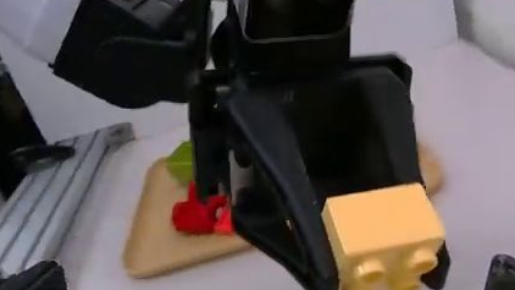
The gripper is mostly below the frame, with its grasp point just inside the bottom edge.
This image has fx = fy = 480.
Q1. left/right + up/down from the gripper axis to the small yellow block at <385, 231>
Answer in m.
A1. 0.032 m right, then 0.020 m down

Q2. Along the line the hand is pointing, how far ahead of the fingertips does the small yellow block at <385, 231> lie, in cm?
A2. Roughly 4.0 cm

